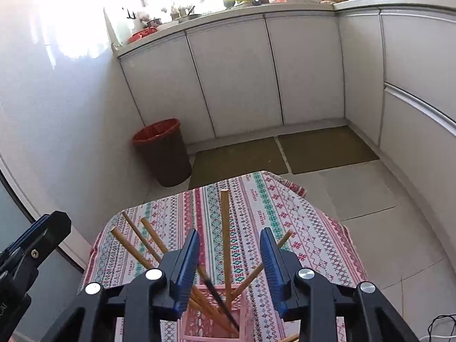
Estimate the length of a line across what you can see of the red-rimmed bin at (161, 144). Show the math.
Actual size ≈ 21.9 cm
Opposite edges: (145, 160), (185, 147)
Apparent size = √((185 - 145)² + (160 - 147)²) = 42 px
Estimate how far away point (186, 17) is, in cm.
102.3
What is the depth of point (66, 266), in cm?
39.6
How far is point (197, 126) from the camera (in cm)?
117.9
